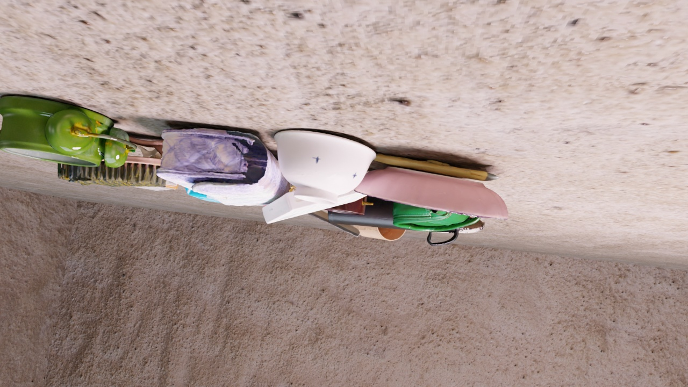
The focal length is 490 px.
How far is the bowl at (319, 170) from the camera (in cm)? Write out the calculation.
Edges: (275, 142), (376, 154)
Actual size: about 11.4 cm
Size in the image = sqrt((376 - 275)^2 + (154 - 142)^2) = 102 px
Depth = focal length * actual size / size in the image = 490 * 11.4 / 102 = 54.8 cm
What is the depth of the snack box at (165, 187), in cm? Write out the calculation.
Edges: (131, 186), (173, 183)
Actual size: about 10.2 cm
Size in the image = sqrt((173 - 131)^2 + (186 - 183)^2) = 42 px
Depth = focal length * actual size / size in the image = 490 * 10.2 / 42 = 119.0 cm
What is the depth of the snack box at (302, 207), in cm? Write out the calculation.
Edges: (264, 218), (363, 194)
Actual size: about 14.4 cm
Size in the image = sqrt((363 - 264)^2 + (218 - 194)^2) = 102 px
Depth = focal length * actual size / size in the image = 490 * 14.4 / 102 = 69.2 cm
